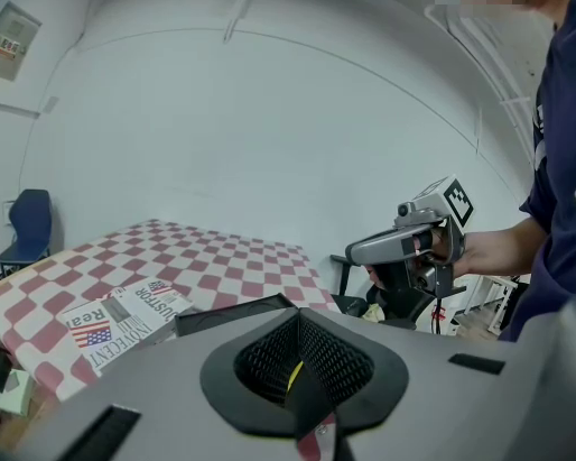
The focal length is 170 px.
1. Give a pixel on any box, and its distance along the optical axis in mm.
(220, 314), 304 mm
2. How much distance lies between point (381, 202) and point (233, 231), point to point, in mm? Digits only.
1042
